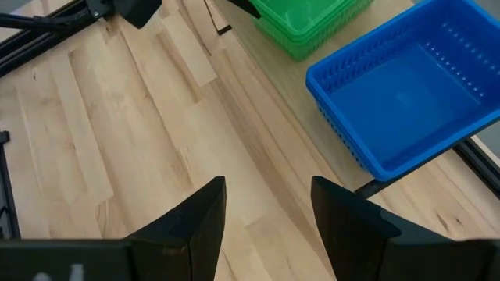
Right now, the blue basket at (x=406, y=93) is 225 mm from the gripper tips.
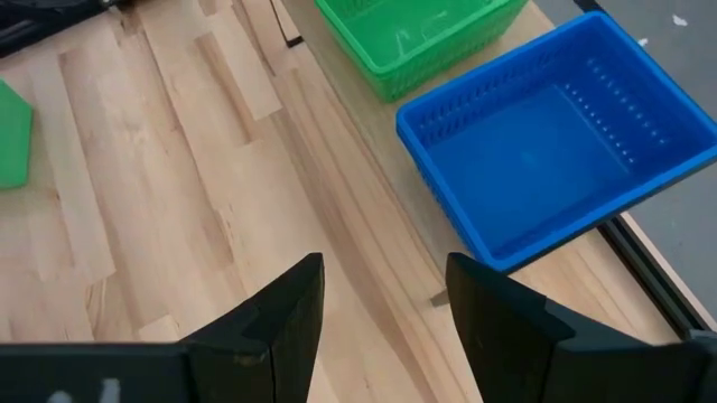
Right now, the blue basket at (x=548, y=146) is 217 mm from the gripper tips.
